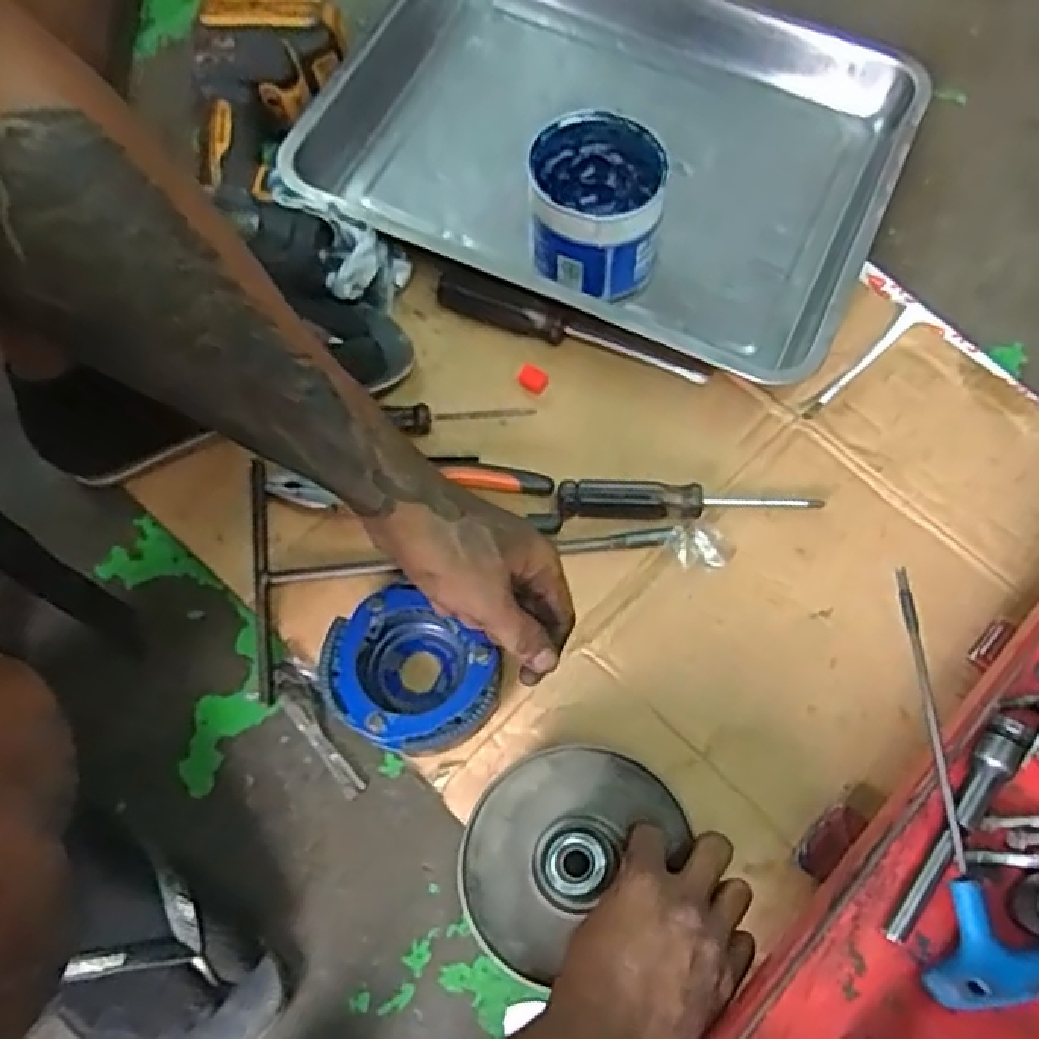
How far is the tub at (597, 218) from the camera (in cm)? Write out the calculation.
Opposite edges: (597, 111), (598, 300)
True span ≈ 14.4 cm
Span in pixels = √((598 - 597)² + (300 - 111)²) = 189 px
Focal length ≈ 860 px
Depth = focal length · true span / span in pixels = 860 · 14.4 / 189 = 65.5 cm
